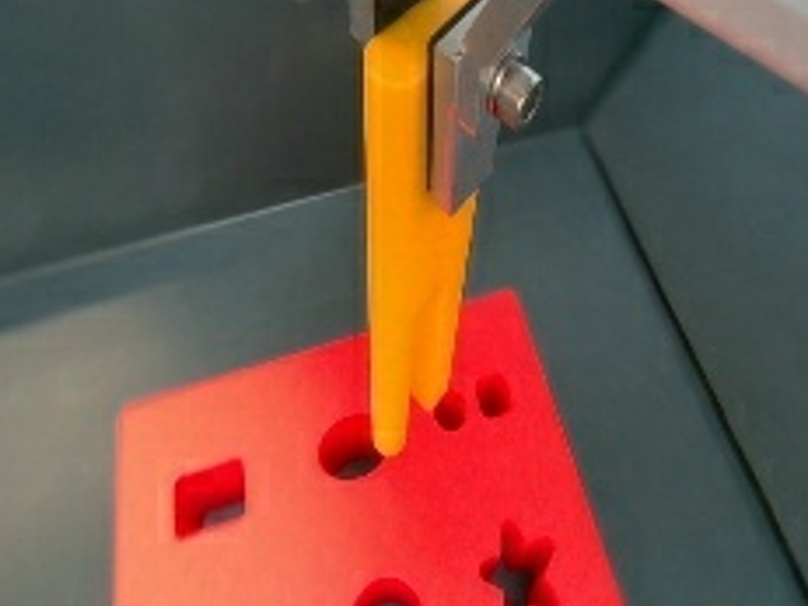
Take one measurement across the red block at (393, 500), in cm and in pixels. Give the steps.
Physical span ≈ 23.5 cm
Opposite edges: (117, 500), (585, 500)
Apparent span = 585 − 117 = 468 px
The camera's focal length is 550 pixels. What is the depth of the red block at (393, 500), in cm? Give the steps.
Depth = focal length × physical span ÷ apparent span = 550 × 23.5 ÷ 468 = 27.6 cm
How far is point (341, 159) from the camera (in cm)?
41.3
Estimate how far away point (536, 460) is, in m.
0.28
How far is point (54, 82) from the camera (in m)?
0.33
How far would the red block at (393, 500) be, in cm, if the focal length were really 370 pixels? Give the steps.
Depth = focal length × physical span ÷ apparent span = 370 × 23.5 ÷ 468 = 18.6 cm
